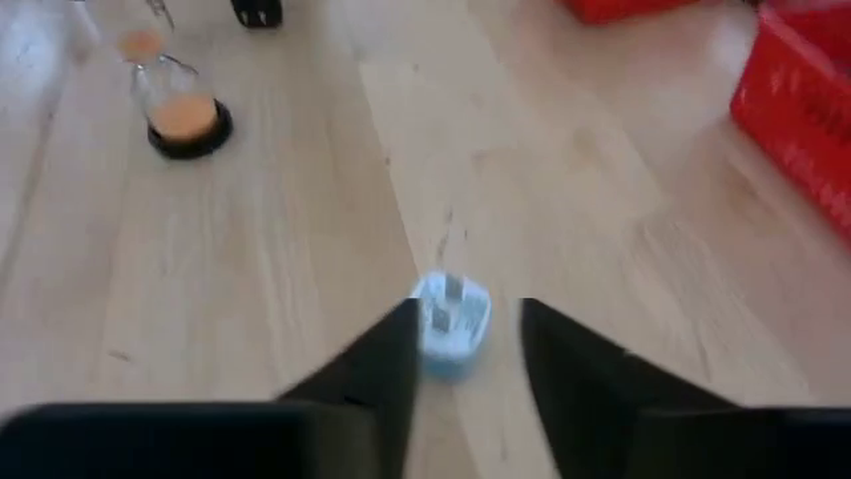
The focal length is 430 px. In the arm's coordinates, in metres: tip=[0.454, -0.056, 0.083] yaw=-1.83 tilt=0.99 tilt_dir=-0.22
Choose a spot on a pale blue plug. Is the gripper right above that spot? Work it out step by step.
Pale blue plug: at (451, 323)
Going straight down, the gripper lands at: (466, 402)
Offset right in the picture ≈ -0.005 m
Offset up in the picture ≈ 0.023 m
Picture right, in the arm's axes = (cos(yaw), sin(yaw)) = (cos(-1.83), sin(-1.83)) = (-0.256, -0.967)
Picture up, in the arm's axes = (-sin(yaw), cos(yaw)) = (0.967, -0.256)
Move = offset right · picture right + offset up · picture up = -0.005 · (-0.256, -0.967) + 0.023 · (0.967, -0.256) = (0.024, -0.001) m
Target = tip + move = (0.454, -0.056) + (0.024, -0.001) = (0.478, -0.057) m
Distance to move = √(0.024² + (-0.001)²) = 0.024 m
Lined up (within 0.02 m)? 0.024 ≥ 0.02, so no
